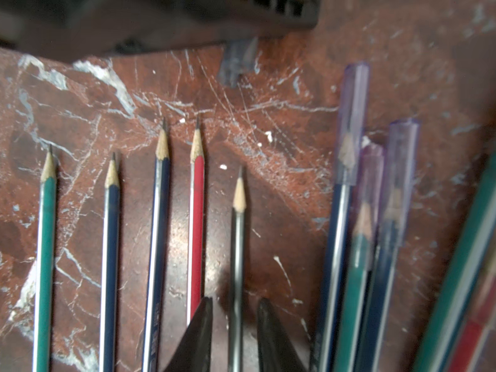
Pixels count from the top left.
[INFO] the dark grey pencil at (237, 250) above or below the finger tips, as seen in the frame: Above.
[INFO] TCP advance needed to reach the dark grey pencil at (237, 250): 0.6 inches.
